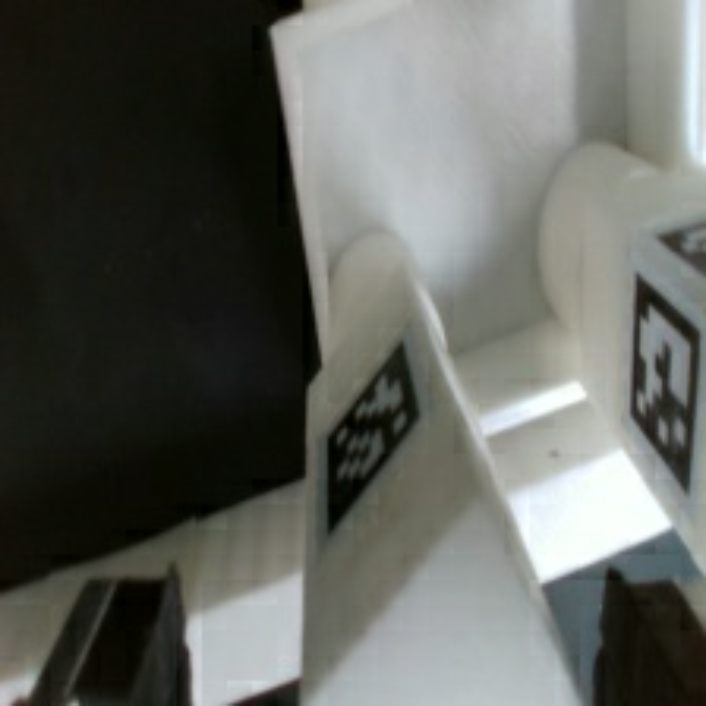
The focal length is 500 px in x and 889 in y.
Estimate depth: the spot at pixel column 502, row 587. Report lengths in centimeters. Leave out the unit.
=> 6.9
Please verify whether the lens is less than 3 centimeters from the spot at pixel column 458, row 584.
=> no
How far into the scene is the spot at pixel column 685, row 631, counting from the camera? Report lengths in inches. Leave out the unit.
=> 2.8
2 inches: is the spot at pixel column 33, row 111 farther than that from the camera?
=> yes
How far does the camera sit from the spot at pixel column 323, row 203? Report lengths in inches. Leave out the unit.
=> 5.7
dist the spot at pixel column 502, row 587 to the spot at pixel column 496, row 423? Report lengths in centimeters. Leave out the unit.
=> 8.0
